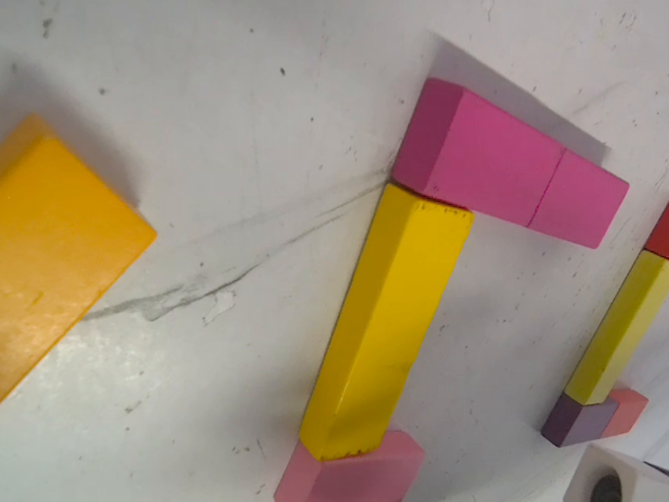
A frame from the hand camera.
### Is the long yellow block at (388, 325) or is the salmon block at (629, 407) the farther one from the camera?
the salmon block

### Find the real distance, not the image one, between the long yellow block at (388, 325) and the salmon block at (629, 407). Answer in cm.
27.3cm

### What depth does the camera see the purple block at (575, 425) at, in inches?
12.4in

